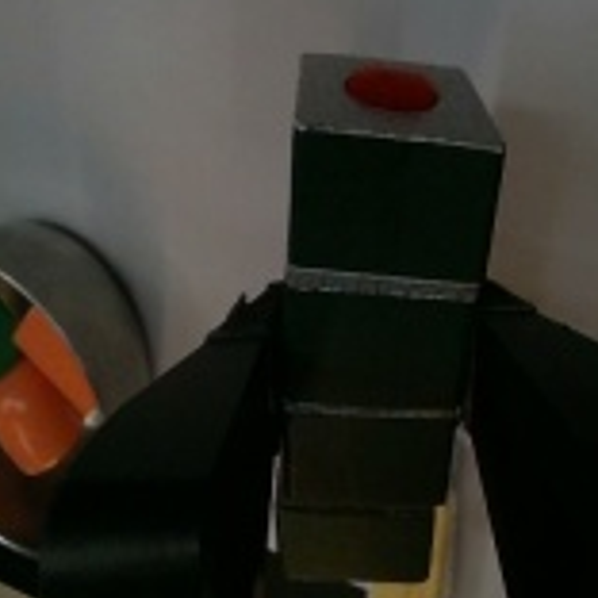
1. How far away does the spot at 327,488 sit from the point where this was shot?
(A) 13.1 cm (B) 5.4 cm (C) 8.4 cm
A
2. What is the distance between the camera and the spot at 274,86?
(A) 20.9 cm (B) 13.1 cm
A
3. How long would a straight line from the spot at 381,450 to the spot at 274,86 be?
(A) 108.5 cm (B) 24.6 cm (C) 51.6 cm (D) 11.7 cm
D
